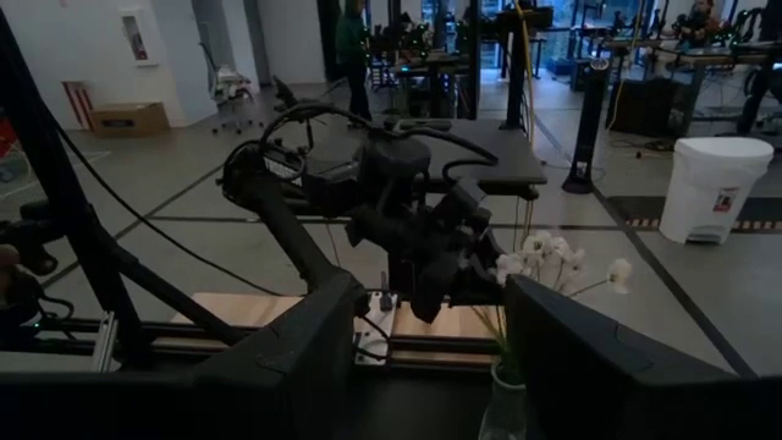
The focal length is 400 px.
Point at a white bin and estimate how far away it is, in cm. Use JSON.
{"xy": [721, 164], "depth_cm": 215.1}
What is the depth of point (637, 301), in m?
2.034
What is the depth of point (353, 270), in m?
2.375
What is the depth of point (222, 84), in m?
5.113
